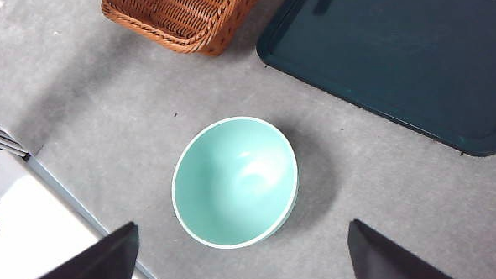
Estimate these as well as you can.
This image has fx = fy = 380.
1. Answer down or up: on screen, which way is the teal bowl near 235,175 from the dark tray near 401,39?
down
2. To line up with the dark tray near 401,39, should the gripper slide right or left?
right
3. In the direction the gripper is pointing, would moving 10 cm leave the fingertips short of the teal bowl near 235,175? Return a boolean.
true
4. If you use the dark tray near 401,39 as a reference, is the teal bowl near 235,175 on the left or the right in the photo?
left
